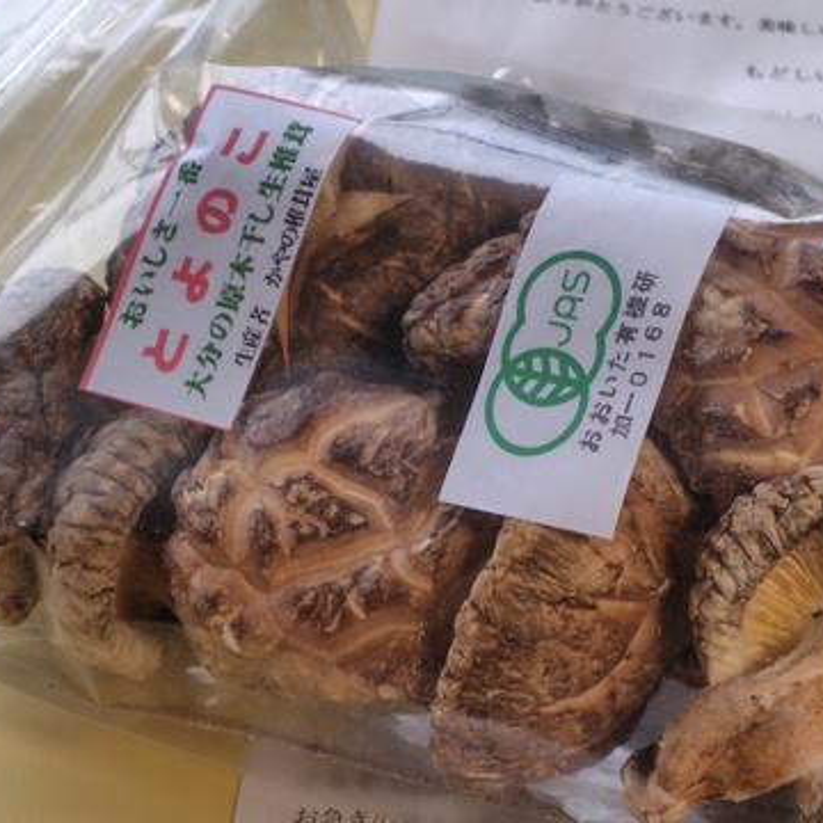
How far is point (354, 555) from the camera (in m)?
0.091
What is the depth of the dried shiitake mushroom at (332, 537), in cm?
10.5
